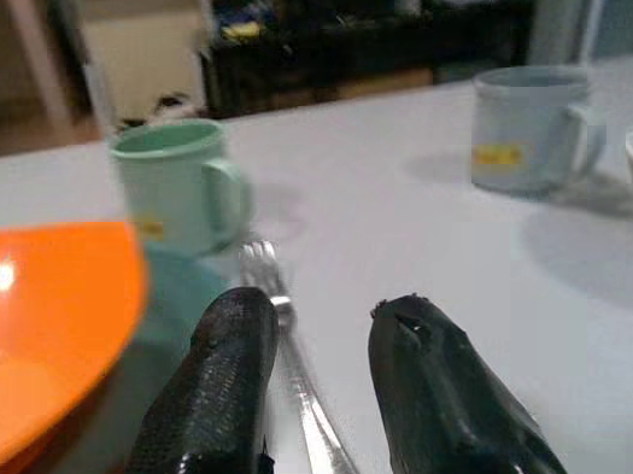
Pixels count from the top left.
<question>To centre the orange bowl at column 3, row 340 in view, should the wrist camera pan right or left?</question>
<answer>left</answer>
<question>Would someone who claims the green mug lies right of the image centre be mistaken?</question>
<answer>yes</answer>
